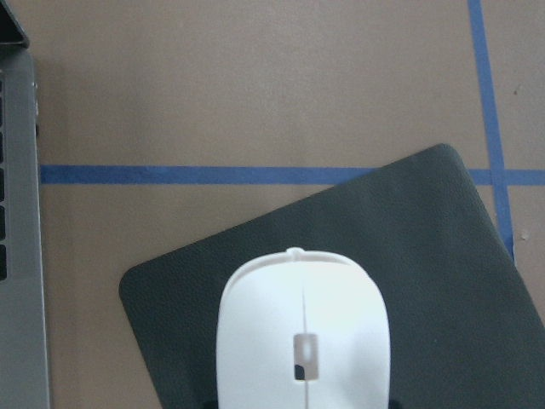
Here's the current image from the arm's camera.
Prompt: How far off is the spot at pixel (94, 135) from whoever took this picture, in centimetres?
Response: Roughly 21.0 centimeters from the viewpoint.

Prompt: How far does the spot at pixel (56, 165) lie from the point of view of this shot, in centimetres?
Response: Around 20.4 centimeters.

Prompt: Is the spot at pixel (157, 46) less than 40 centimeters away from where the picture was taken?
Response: Yes.

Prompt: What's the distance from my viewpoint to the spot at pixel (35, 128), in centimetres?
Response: 19.9 centimeters.

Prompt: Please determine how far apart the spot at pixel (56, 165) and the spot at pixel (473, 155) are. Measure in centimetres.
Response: Approximately 23.8 centimeters.

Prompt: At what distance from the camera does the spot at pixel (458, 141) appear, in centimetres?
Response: Maybe 24.3 centimeters.

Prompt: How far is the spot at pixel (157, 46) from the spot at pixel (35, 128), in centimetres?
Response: About 7.9 centimeters, straight-line.

